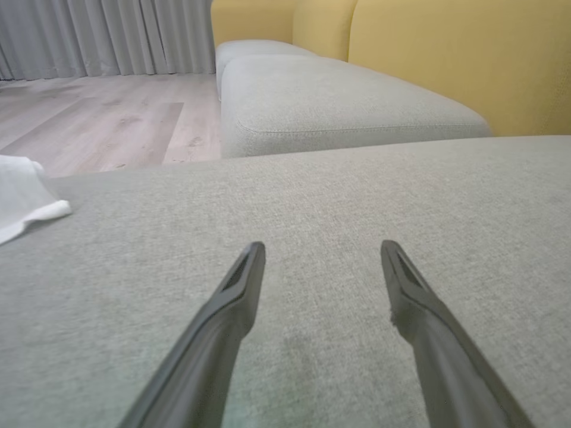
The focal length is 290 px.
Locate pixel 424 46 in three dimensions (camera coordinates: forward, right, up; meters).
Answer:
(0.849, 0.423, 0.513)

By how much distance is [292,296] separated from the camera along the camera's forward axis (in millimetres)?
127

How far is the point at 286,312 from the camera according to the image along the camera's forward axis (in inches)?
4.73

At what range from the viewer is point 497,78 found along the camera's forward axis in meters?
0.605

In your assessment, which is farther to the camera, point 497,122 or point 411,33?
point 411,33

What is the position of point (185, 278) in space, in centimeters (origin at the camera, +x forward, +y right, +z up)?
(14.1, -4.6, -3.0)

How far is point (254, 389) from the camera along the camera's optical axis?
0.096 m

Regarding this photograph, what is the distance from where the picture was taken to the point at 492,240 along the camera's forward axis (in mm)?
152

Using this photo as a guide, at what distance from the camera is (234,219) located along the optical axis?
0.183 metres

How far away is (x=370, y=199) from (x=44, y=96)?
2931 mm

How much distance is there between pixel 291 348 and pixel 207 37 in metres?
3.595

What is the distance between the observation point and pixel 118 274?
146 mm

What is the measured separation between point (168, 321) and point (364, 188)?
0.502ft

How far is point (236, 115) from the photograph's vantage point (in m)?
0.587

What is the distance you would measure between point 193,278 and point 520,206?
8.29 inches

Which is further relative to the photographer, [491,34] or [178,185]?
[491,34]

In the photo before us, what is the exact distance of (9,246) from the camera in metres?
0.172

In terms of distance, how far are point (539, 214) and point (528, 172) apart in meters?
0.085

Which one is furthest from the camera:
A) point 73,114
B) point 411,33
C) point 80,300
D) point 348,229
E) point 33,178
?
point 73,114

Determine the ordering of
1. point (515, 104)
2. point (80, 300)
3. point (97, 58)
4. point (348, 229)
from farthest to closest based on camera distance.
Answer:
point (97, 58) → point (515, 104) → point (348, 229) → point (80, 300)

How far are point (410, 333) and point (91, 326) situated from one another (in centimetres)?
12.1

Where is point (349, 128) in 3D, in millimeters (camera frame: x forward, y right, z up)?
(527, 117, 156)
